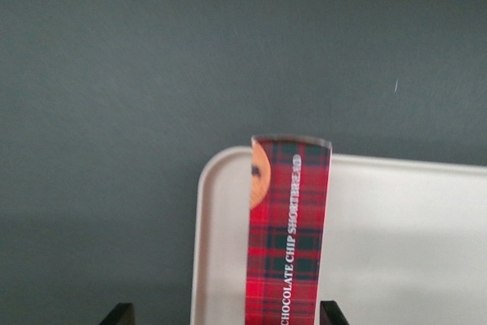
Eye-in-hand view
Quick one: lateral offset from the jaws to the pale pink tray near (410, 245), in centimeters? right 13.9
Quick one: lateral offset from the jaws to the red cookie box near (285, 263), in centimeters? right 2.9
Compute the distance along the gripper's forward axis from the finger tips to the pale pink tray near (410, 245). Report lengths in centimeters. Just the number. 8.5
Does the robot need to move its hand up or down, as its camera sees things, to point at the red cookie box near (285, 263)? up
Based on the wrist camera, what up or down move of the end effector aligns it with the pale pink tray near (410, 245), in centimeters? up 0.3
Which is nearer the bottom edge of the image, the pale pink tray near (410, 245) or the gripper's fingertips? the gripper's fingertips
